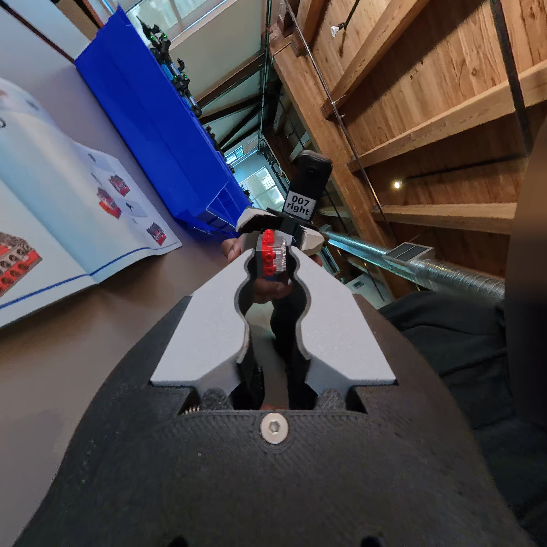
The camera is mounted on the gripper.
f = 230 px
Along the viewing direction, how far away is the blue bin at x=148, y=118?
32.7 cm
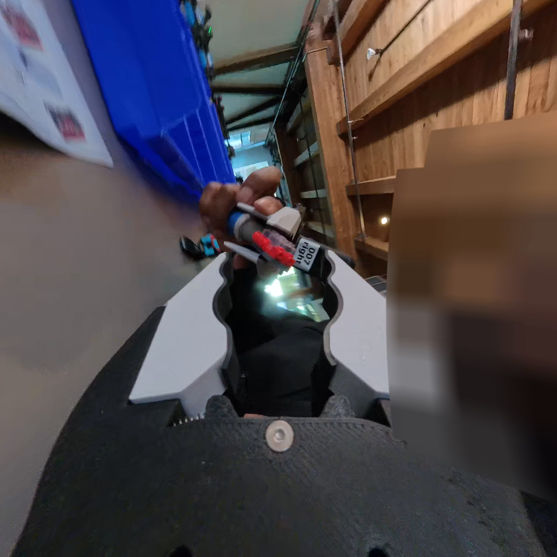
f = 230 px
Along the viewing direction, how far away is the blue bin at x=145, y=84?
25.4 cm
